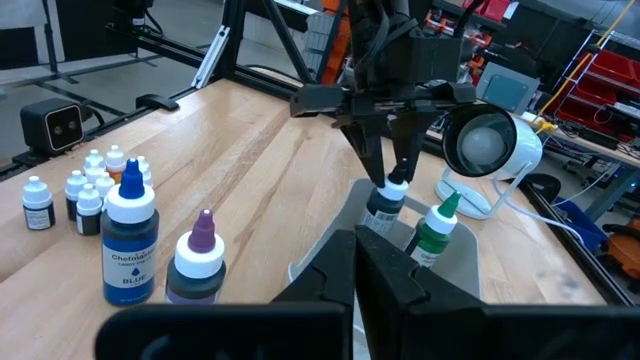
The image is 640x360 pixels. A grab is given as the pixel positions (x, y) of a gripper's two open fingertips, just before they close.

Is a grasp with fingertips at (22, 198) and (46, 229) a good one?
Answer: Yes

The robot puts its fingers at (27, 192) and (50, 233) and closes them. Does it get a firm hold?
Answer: Yes

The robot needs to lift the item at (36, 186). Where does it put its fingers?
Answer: [[10, 211], [68, 212]]

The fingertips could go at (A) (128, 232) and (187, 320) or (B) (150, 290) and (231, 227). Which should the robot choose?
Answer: B

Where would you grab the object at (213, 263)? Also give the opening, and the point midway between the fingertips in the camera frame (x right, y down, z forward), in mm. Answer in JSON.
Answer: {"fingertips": [[158, 260], [235, 254]], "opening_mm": 44, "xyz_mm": [-73, 44, 193]}

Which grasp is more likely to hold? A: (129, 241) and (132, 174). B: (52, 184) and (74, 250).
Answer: A

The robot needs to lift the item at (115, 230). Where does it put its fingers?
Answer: [[72, 213], [182, 199]]

